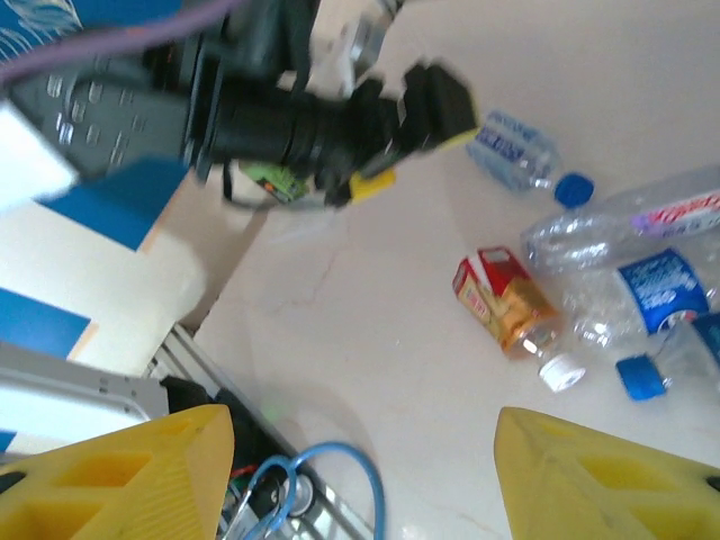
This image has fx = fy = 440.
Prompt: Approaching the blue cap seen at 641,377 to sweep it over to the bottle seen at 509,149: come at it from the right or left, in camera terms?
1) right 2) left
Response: 1) right

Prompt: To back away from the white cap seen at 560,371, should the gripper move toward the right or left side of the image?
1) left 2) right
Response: 1) left

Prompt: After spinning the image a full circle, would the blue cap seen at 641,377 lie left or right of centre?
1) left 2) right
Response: 2) right

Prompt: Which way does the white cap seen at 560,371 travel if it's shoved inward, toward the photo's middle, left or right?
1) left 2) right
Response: 1) left

